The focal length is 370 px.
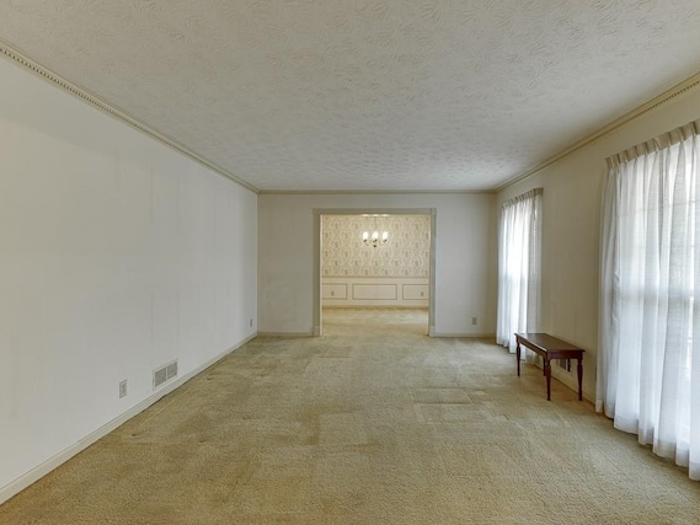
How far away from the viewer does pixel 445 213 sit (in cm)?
650

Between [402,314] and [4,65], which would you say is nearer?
[4,65]

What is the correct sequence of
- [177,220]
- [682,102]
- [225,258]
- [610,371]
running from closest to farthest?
[682,102] < [610,371] < [177,220] < [225,258]

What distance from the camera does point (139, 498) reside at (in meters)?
2.19

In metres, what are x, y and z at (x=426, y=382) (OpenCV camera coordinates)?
(0.88, 1.37, 4.15)

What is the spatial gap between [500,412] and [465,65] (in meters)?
2.89

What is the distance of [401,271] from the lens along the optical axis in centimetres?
1059

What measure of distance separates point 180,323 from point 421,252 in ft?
25.2

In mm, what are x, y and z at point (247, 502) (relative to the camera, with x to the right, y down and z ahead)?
(-584, 1380, 2139)

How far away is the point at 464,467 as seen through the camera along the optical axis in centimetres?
244

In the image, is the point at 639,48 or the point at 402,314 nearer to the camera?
the point at 639,48

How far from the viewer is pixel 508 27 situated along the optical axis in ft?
6.09

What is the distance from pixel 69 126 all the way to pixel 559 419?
4.49 meters

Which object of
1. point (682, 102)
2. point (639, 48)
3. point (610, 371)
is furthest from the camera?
point (610, 371)

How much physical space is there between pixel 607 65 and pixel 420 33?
1.23 metres

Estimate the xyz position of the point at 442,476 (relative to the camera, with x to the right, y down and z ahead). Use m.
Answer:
(0.60, 1.38, 2.35)

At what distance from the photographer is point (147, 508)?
2.11 meters

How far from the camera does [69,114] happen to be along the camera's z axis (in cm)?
265

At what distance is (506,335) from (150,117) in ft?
17.7

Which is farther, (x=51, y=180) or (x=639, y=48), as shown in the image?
(x=51, y=180)

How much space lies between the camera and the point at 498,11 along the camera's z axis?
1739 millimetres

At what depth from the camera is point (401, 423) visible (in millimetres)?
3120

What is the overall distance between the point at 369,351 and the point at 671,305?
3868 millimetres
